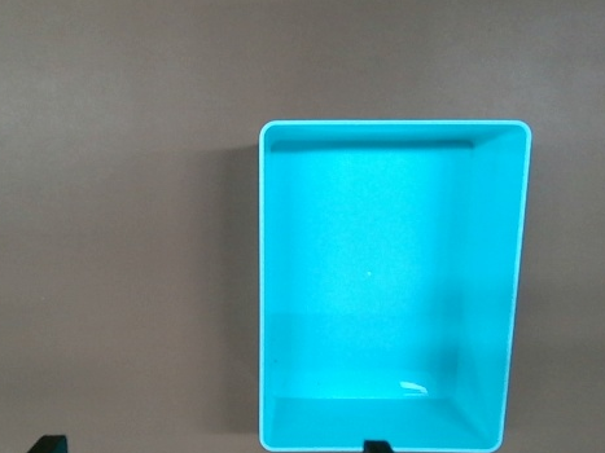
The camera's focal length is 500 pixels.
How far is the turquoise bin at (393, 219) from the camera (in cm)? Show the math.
Real size ≈ 25.6 cm
Opposite edges: (261, 286), (516, 286)
Apparent size = 516 − 261 = 255 px
Distance = focal length × real size ÷ apparent size = 500 × 25.6 ÷ 255 = 50.2 cm
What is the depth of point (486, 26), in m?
0.513
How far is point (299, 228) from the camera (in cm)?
55.1
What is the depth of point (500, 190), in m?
0.474
